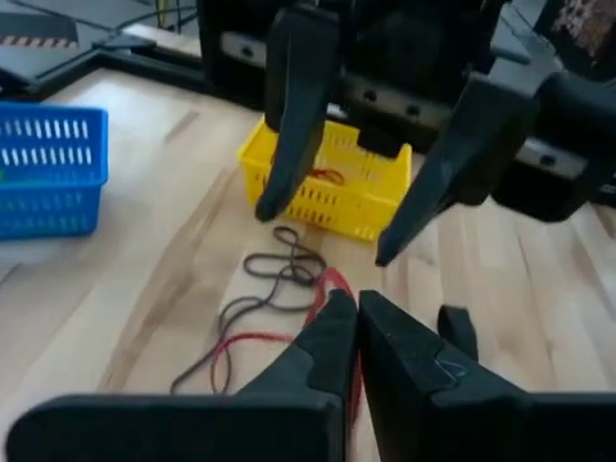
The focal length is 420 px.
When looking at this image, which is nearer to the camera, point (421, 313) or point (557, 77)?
point (557, 77)

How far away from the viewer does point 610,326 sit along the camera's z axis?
36.5cm

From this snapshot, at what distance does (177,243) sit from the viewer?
13.43 inches

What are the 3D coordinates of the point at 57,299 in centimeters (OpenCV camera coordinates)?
(-16.8, 4.6, 28.2)

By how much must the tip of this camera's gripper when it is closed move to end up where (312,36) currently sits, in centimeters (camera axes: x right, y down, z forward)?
(-1.1, -9.3, 4.8)

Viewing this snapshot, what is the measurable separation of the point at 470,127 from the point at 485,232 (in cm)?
31.8

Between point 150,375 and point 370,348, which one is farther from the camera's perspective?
point 150,375

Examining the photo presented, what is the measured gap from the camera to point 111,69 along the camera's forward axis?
21.35 inches

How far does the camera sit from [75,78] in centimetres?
50.1

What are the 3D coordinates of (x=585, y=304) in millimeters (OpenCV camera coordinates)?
(263, 70, 382)

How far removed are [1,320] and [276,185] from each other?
0.231m

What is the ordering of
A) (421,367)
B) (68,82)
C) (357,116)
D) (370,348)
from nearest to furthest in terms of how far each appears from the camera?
(421,367), (370,348), (357,116), (68,82)

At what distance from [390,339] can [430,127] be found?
13.2 cm

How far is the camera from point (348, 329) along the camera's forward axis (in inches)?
3.15

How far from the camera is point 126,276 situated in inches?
12.10

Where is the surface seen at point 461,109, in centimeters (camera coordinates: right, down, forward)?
(5.6, -4.4, 15.0)

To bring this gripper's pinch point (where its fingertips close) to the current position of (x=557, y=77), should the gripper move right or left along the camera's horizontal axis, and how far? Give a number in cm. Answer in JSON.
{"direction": "right", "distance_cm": 7.9}

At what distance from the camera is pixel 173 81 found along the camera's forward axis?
54.0 cm

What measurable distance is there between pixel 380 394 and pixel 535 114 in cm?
11.9

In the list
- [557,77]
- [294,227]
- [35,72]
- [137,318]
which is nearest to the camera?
[557,77]

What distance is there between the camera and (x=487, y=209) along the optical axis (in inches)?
18.52

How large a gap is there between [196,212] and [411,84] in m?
0.249

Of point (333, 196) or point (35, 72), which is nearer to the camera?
point (333, 196)

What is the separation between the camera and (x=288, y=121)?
151 mm

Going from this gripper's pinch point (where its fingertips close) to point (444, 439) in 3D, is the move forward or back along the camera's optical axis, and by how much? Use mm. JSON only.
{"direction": "back", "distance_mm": 58}

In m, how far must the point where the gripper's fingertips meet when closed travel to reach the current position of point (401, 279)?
0.261

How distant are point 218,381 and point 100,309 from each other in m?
0.096
